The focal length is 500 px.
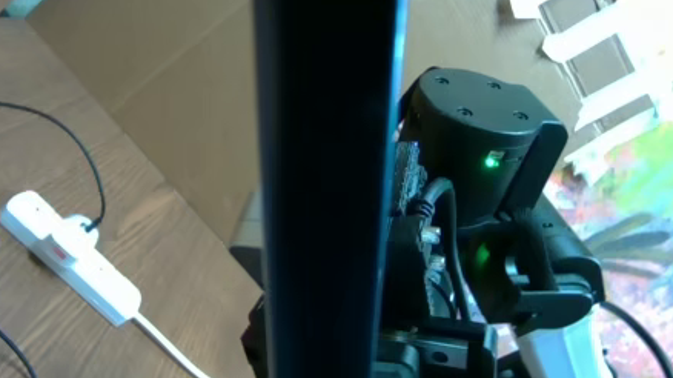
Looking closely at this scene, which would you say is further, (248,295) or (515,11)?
(248,295)

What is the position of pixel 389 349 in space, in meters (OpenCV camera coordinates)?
(0.019, 0.059, 0.179)

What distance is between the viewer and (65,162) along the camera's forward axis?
2.457 feet

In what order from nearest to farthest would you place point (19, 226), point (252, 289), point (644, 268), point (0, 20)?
1. point (19, 226)
2. point (0, 20)
3. point (252, 289)
4. point (644, 268)

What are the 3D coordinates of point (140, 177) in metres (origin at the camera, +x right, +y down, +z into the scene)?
(-0.359, -0.021, 0.907)

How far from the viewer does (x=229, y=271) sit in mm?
986

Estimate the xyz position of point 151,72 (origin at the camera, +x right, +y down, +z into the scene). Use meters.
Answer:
(-0.344, -0.214, 0.929)

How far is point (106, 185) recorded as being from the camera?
2.645ft

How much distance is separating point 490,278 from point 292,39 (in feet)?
0.817

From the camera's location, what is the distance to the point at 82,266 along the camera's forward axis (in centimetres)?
61.5

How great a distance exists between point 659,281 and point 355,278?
129.3 centimetres

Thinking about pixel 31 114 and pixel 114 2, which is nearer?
pixel 31 114

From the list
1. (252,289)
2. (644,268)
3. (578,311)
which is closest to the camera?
(578,311)

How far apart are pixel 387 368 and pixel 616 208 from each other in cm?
103.9

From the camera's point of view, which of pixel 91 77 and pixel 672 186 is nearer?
pixel 91 77

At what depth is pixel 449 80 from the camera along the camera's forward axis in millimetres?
235

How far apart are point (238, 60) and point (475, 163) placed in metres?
0.784

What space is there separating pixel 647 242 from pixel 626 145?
234 millimetres

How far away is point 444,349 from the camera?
7.23 inches

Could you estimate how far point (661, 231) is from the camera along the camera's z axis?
106.3cm

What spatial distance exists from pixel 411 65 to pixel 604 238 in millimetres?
564

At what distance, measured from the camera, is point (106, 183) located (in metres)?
0.809

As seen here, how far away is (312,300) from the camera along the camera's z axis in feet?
0.164
